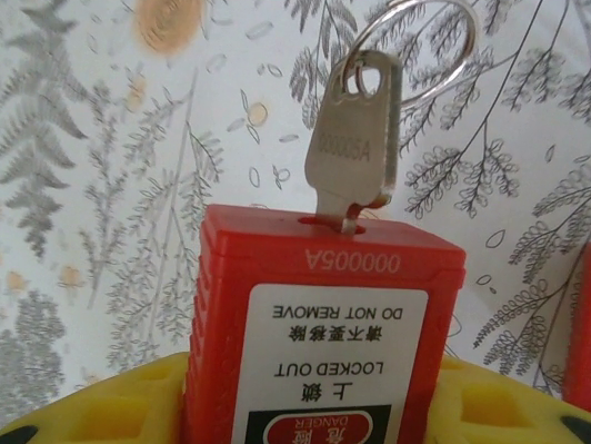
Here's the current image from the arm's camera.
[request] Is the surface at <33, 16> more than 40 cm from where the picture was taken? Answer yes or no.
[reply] No
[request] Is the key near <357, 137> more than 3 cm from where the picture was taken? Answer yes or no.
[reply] Yes
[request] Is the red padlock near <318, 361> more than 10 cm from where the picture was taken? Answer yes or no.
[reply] No
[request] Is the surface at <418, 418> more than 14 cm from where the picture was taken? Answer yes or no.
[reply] No
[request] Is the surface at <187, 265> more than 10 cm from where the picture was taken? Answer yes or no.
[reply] Yes
